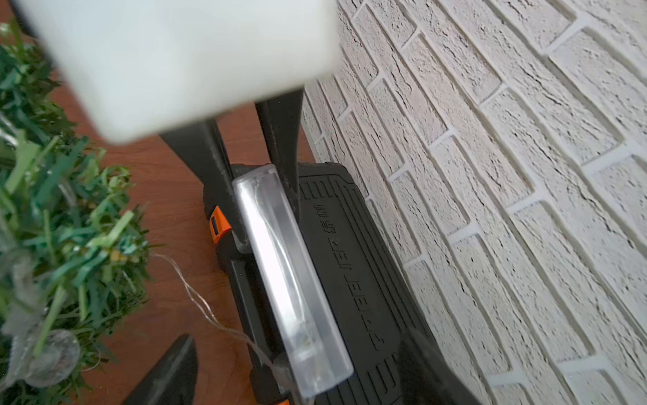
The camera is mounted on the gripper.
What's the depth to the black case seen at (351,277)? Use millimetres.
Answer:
Approximately 459 millimetres.
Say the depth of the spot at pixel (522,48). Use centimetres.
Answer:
Roughly 40.7 centimetres.
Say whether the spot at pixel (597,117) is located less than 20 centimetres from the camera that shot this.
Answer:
no
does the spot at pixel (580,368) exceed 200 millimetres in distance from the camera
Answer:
yes
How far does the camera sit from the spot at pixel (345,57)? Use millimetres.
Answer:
Roughly 648 millimetres.
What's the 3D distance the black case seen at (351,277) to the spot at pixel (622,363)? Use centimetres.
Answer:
The distance is about 29.1 centimetres.
